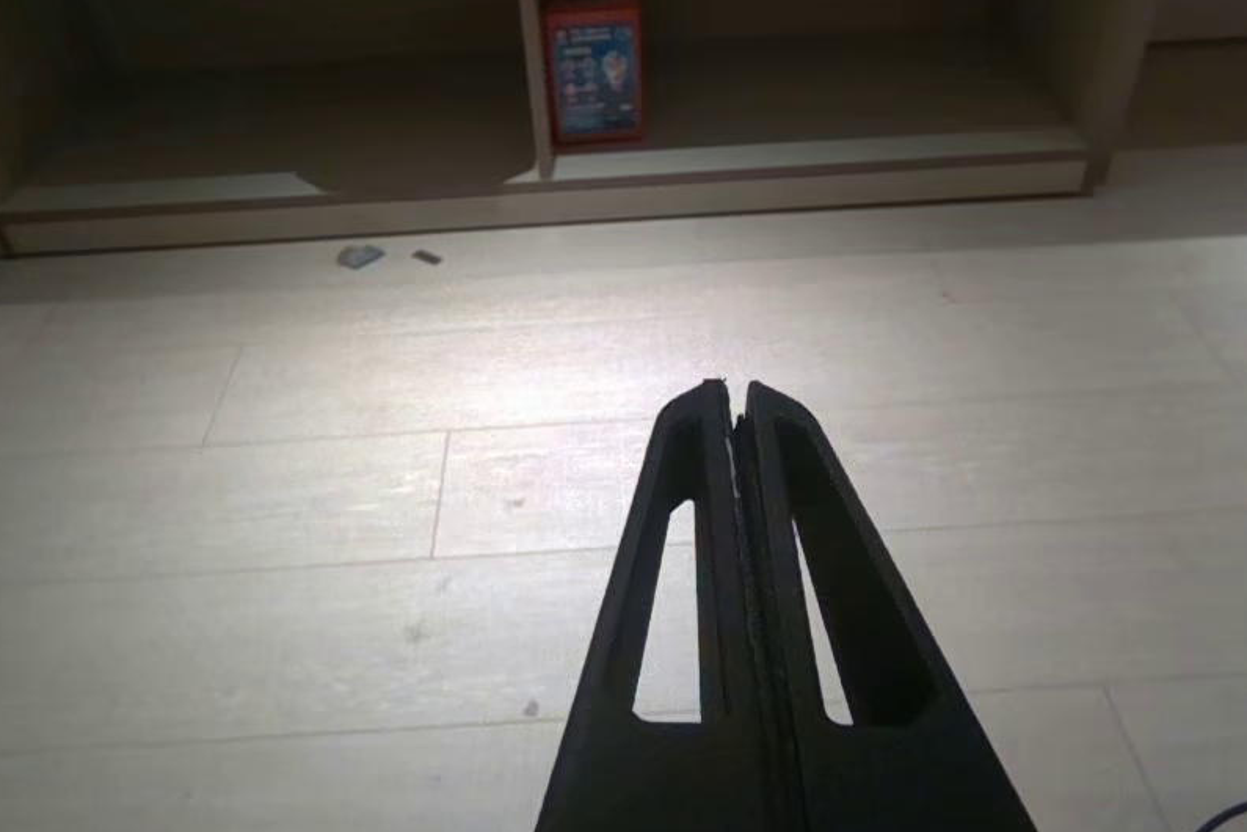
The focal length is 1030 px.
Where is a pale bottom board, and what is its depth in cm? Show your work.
Position in the image: (1050, 178)
Opposite edges: (8, 239), (1087, 176)
Size in pixels = sqrt((1087 - 8)^2 + (239 - 176)^2) = 1081 px
Actual size ≈ 156.6 cm
Depth = focal length * actual size / size in pixels = 1030 * 156.6 / 1081 = 149.2 cm
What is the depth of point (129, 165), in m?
1.518
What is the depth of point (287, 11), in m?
1.727
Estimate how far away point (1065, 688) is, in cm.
89.2
